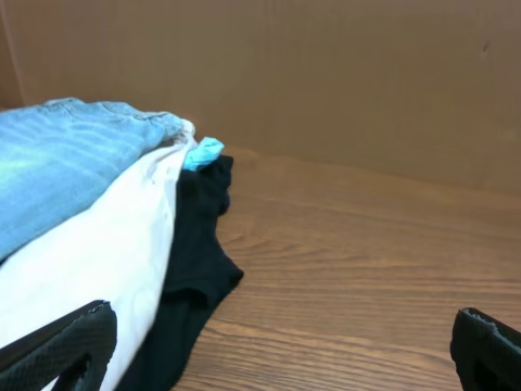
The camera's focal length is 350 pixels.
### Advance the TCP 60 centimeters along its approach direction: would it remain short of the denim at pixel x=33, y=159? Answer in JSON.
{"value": false}

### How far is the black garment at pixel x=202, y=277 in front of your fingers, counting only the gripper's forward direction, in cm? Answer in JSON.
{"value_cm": 17.2}

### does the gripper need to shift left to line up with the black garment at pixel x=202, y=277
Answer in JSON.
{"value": true}

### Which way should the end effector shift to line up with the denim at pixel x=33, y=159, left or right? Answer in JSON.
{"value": "left"}

